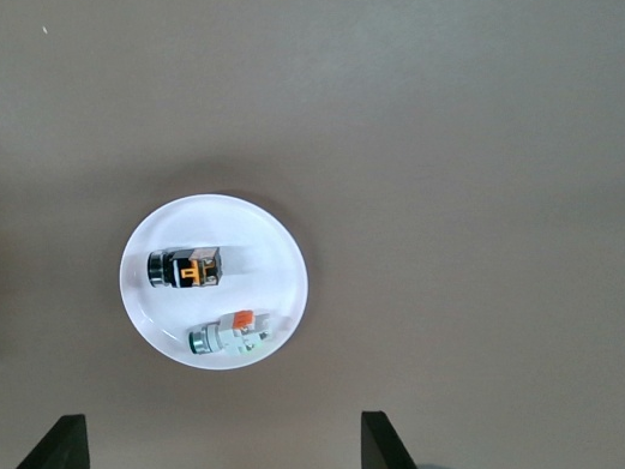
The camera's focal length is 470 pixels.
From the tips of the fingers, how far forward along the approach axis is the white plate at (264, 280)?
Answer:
29.9 centimetres
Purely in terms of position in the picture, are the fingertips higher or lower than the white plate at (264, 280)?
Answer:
Lower
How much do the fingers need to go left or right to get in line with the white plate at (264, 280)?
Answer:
Right: 2.4 centimetres
